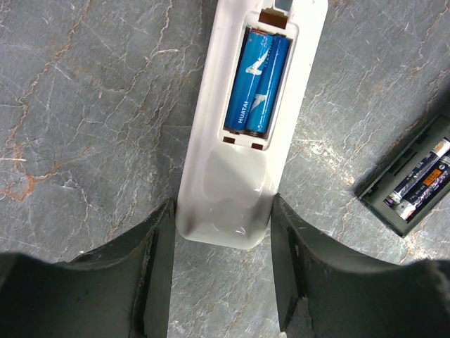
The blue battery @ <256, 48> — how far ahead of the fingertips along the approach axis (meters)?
0.037 meters more.
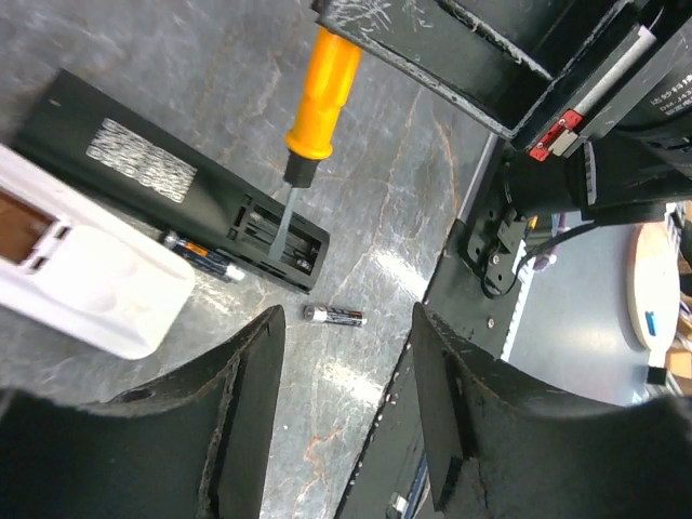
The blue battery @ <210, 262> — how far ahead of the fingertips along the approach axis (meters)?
0.052 meters more.
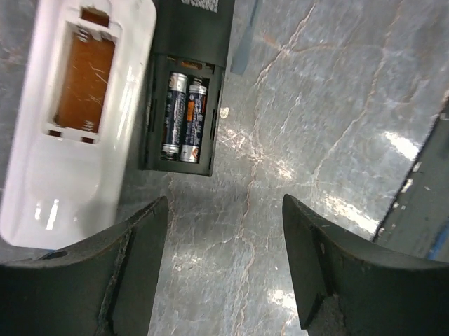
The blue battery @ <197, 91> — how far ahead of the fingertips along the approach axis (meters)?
0.045 meters more.
